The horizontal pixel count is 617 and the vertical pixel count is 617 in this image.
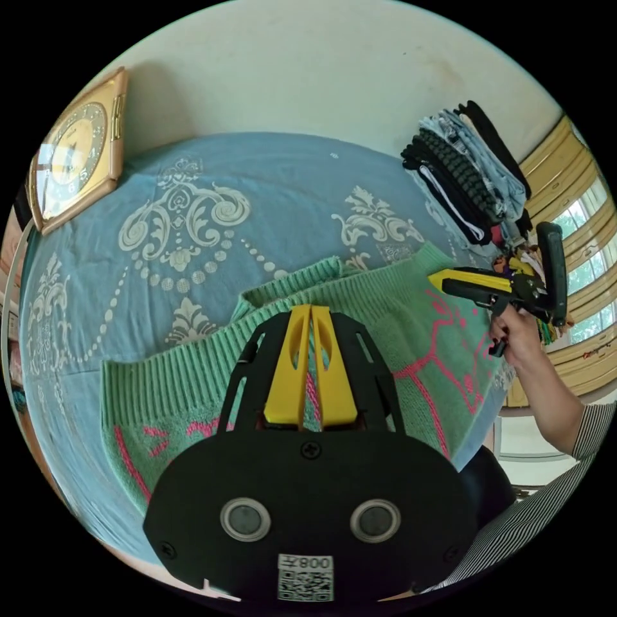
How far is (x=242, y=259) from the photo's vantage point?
1.055ft

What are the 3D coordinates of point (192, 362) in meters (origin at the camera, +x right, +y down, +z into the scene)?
(-0.170, 0.069, 0.221)

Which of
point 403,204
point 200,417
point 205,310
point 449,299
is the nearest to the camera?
point 200,417

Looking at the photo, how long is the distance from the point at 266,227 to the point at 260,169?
224mm

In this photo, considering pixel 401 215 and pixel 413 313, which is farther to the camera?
pixel 401 215

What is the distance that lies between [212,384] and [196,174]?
52.2 cm

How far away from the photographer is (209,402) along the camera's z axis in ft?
0.671

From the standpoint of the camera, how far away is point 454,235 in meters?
0.599

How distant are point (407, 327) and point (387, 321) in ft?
0.157

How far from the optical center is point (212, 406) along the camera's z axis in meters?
0.203

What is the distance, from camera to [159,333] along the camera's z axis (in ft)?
0.800

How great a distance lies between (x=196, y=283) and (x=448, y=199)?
3.202ft

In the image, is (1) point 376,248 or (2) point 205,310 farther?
(1) point 376,248

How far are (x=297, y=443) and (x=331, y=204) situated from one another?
0.504m

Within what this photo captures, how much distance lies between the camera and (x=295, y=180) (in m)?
0.415

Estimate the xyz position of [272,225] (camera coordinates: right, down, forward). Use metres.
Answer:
(-0.084, -0.192, 0.358)

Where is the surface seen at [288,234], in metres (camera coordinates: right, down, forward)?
(-0.049, -0.171, 0.362)

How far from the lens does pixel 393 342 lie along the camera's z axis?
306 mm

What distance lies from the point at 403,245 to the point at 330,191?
0.866 ft

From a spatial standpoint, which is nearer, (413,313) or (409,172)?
(413,313)

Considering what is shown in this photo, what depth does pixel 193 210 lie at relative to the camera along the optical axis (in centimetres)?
31.8

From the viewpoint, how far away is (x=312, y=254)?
36.4 centimetres

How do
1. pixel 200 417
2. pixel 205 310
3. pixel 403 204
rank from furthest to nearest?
1. pixel 403 204
2. pixel 205 310
3. pixel 200 417
